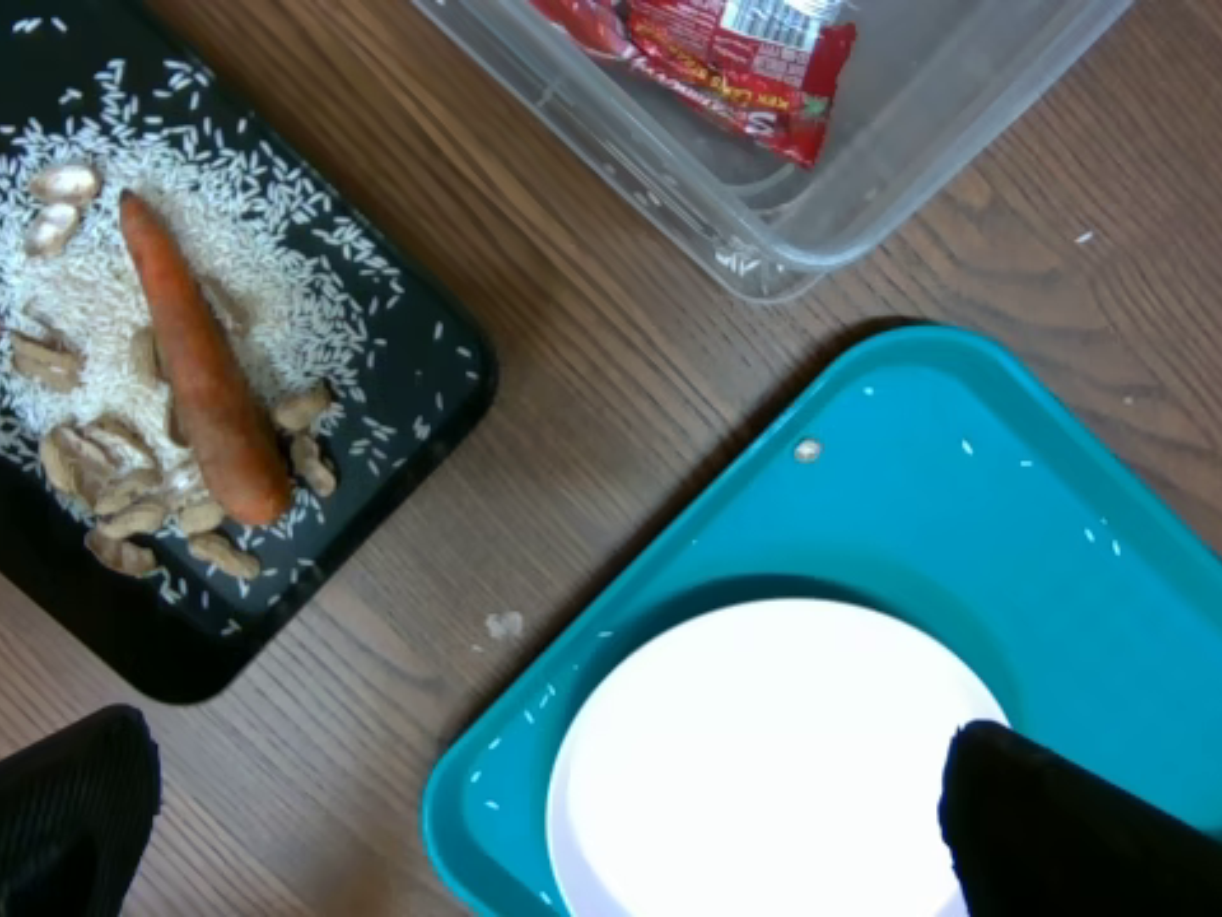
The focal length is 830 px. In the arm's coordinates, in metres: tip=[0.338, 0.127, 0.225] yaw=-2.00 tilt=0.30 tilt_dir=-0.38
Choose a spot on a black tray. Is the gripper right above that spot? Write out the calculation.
Black tray: pixel (403, 383)
Going straight down, the gripper lands at: (559, 456)
Gap right in the image ≈ -0.060 m
Gap up in the image ≈ 0.028 m
Image right, in the arm's axes = (cos(yaw), sin(yaw)) = (cos(-2.00), sin(-2.00)) = (-0.416, -0.909)
Image up, in the arm's axes = (-sin(yaw), cos(yaw)) = (0.909, -0.416)
Move = gap right × image right + gap up × image up = -0.060 × (-0.416, -0.909) + 0.028 × (0.909, -0.416) = (0.050, 0.043) m
New position = tip + move = (0.338, 0.127) + (0.050, 0.043) = (0.388, 0.170) m
Length of the move = √(0.050² + 0.043²) = 0.066 m
Lined up (within 0.02 m)? 0.066 ≥ 0.02, so no
